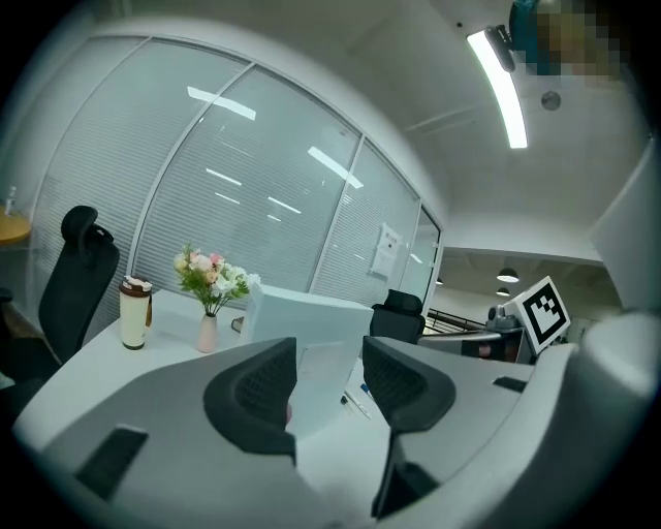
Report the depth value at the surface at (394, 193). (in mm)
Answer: 1568 mm
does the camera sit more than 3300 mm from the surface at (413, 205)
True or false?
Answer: False
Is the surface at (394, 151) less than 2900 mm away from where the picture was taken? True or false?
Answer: True
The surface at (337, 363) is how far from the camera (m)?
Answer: 0.274 m
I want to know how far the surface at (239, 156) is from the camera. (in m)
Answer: 0.759 m
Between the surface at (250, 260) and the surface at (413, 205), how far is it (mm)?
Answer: 1961 mm
